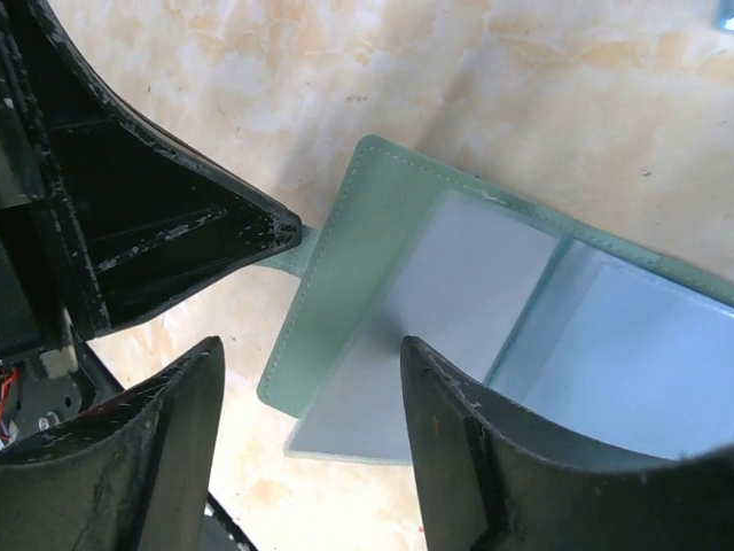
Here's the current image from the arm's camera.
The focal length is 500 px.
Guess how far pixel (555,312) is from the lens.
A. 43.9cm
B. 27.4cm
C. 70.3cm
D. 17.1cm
D
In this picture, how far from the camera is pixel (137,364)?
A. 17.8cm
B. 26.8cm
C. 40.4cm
B
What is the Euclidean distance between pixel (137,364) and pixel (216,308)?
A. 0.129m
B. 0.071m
B
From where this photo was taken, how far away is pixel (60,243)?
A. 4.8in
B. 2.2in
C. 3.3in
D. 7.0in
A
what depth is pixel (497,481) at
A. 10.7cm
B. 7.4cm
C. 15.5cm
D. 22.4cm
B
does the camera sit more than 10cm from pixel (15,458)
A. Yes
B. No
B
